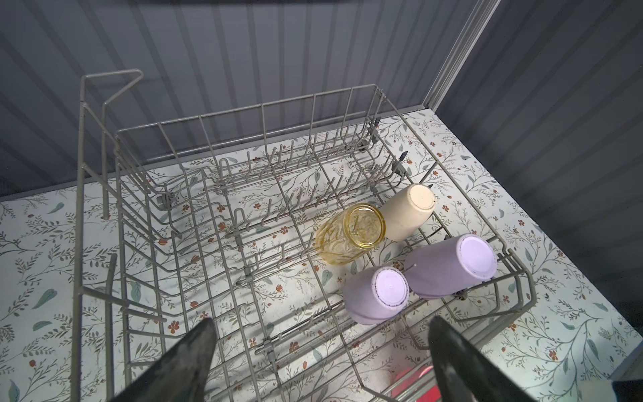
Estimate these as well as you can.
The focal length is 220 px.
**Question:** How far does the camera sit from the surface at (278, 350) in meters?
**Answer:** 0.37

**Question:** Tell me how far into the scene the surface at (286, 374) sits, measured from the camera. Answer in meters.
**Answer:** 0.35

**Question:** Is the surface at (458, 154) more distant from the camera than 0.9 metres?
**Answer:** no

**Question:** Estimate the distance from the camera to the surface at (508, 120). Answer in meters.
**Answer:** 0.61

